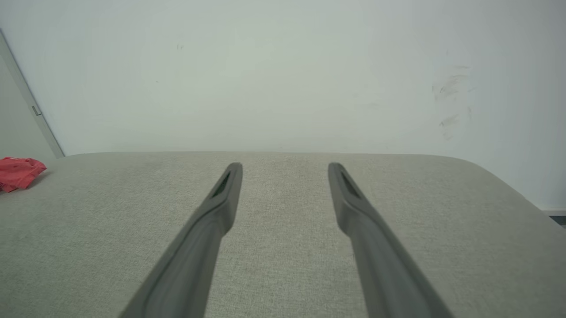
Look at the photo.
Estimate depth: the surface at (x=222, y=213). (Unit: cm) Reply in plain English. In camera coordinates, the surface at (x=222, y=213) has a depth of 8.3 centimetres.
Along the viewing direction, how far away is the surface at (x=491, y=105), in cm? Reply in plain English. From the viewpoint of this photo, the surface at (x=491, y=105) is 55.6 centimetres away.
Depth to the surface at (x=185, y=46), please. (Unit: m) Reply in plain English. Along the camera's viewing axis, the surface at (x=185, y=46) is 0.610 metres out.
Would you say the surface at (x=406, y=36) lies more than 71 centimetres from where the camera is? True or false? False.
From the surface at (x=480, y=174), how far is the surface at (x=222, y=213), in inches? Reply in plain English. The Euclidean distance from the surface at (x=480, y=174) to the surface at (x=222, y=213) measures 19.7 inches.
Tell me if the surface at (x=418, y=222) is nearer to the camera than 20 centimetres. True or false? False.
